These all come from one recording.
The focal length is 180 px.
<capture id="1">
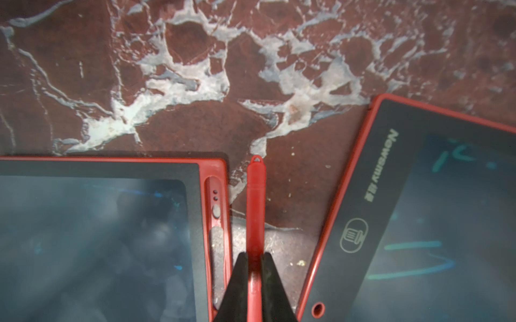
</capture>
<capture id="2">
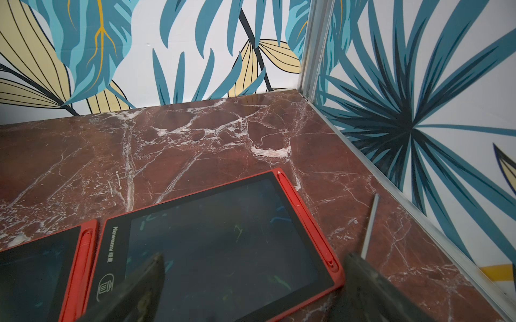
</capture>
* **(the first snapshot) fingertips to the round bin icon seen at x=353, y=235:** 58 mm
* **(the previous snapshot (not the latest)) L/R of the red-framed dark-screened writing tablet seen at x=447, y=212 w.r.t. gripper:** right
